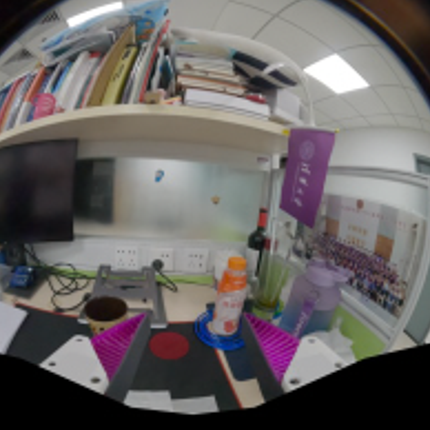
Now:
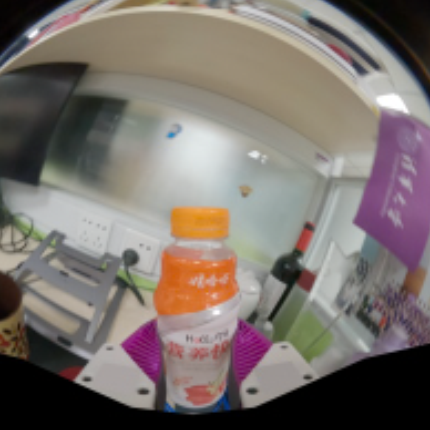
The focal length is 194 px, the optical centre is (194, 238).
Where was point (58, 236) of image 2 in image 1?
[105, 267]
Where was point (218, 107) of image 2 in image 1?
[183, 150]
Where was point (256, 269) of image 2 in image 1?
[237, 247]
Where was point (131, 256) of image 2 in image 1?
[158, 263]
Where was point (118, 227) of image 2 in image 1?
[143, 248]
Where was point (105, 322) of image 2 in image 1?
[159, 307]
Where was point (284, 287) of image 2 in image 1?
[258, 252]
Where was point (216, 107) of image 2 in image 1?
[181, 151]
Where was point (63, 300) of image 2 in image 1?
hidden
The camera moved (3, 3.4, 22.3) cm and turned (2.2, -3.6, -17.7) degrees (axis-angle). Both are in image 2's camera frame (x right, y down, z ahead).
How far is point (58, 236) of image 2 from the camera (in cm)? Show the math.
In image 1: (105, 267)
Lens distortion: too large to triangulate
Depth ≈ 33.5 cm
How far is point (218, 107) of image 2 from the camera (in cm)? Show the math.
In image 1: (183, 150)
Lens distortion: too large to triangulate
Depth ≈ 33.4 cm
